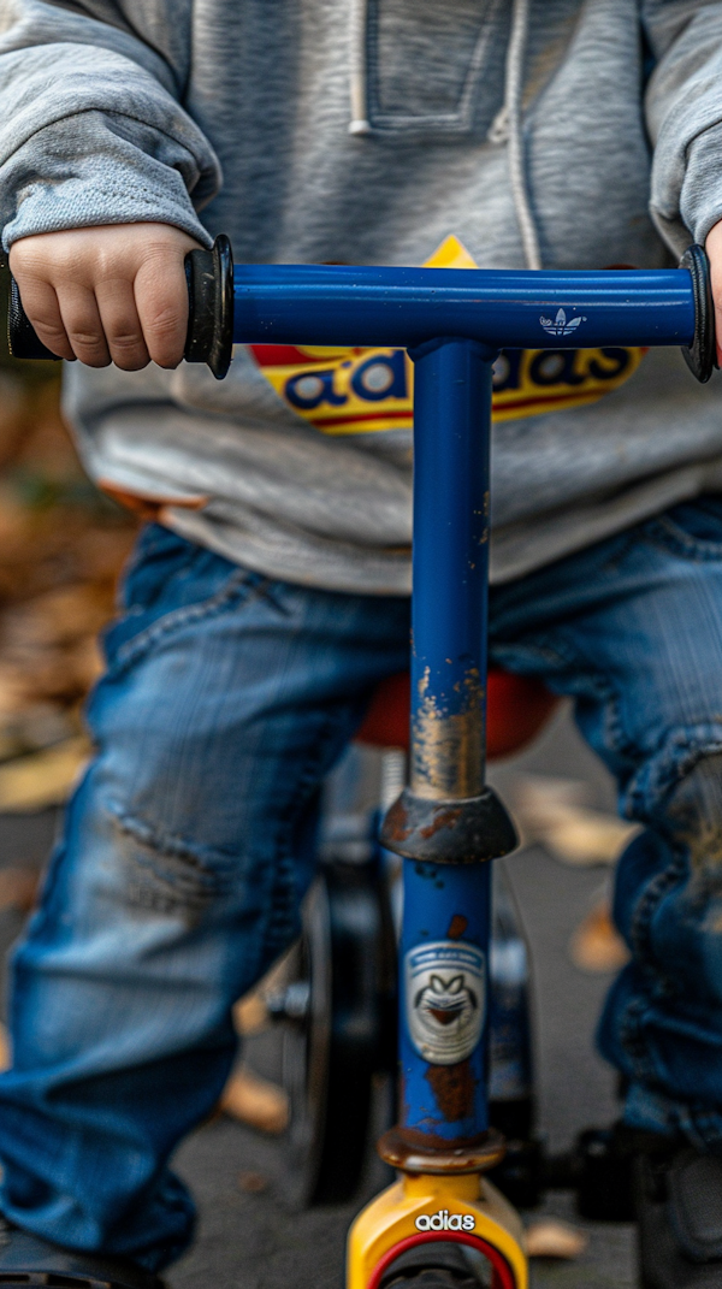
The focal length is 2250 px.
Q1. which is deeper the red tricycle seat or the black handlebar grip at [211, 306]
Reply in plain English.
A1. From the camera's viewpoint, the farther of the red tricycle seat and the black handlebar grip at [211, 306] is the red tricycle seat.

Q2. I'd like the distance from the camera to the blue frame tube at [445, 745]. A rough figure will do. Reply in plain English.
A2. The camera depth at the blue frame tube at [445, 745] is 815mm.

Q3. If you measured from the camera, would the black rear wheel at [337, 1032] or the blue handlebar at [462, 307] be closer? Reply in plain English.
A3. Looking at the black rear wheel at [337, 1032] and the blue handlebar at [462, 307], what sits nearer the lens is the blue handlebar.

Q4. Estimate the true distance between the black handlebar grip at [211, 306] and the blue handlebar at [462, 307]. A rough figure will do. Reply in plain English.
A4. The Euclidean distance from the black handlebar grip at [211, 306] to the blue handlebar at [462, 307] measures 87mm.

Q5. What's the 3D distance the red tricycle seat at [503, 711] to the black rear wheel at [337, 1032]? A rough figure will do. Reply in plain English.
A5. The straight-line distance between the red tricycle seat at [503, 711] and the black rear wheel at [337, 1032] is 180mm.

